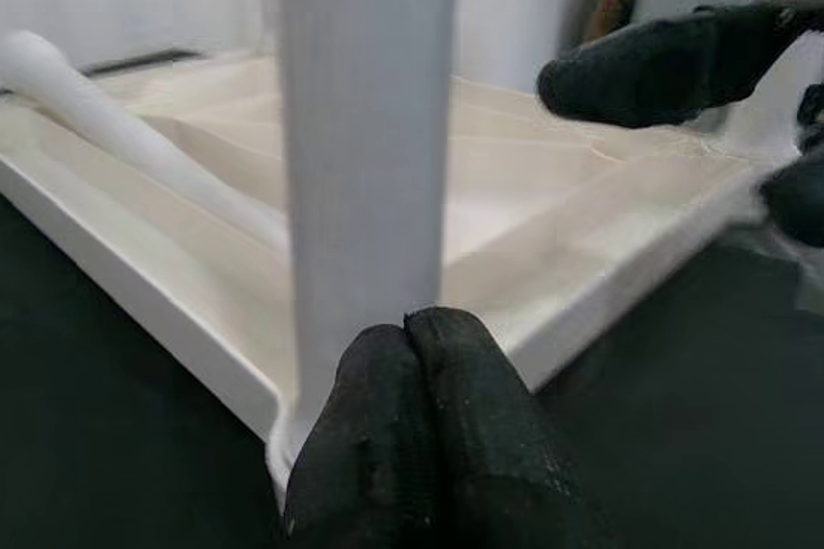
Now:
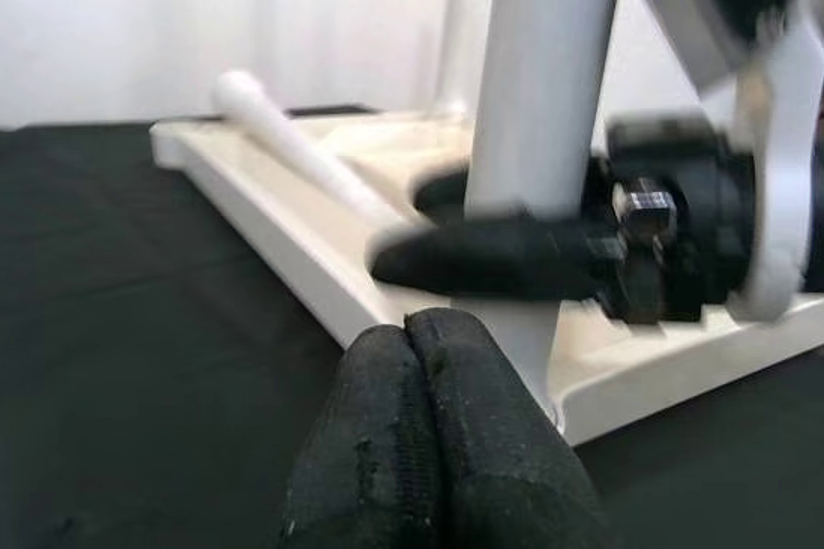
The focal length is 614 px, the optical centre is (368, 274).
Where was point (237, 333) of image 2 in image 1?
[80, 380]
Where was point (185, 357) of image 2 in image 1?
[14, 433]
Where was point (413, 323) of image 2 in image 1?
on the gripper
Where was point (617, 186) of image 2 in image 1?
moved
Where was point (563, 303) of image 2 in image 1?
moved
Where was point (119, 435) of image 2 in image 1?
out of view
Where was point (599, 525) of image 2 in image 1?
on the gripper
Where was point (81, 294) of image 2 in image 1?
out of view
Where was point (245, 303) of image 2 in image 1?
[82, 335]
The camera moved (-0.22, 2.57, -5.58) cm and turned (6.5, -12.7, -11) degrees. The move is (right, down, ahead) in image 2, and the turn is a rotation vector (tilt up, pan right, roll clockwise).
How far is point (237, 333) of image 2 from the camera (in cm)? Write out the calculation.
Match in image 1: (80, 380)
Lens distortion: small
Without the rotation = (80, 380) rotated by (-6.5, 12.7, 11) degrees = (208, 400)
Disparity in y = 400 - 333 = 67 px
Pixels from centre = 400 - 274 = 126 px
Depth = (focal length · move down - pixels from centre · move ahead) / disparity = (614 · 2.57 - 126 · (-5.58)) / 67 = (1577.98 - (-703.08)) / 67 = 2281.06 / 67 = 34.0 cm
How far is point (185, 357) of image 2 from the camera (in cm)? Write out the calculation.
Match in image 1: (14, 433)
Lens distortion: small
Without the rotation = (14, 433) rotated by (-6.5, 12.7, 11) degrees = (142, 436)
Disparity in y = 436 - 357 = 79 px
Pixels from centre = 436 - 274 = 162 px
Depth = (focal length · move down - pixels from centre · move ahead) / disparity = (614 · 2.57 - 162 · (-5.58)) / 79 = (1577.98 - (-903.96)) / 79 = 2481.94 / 79 = 31.4 cm
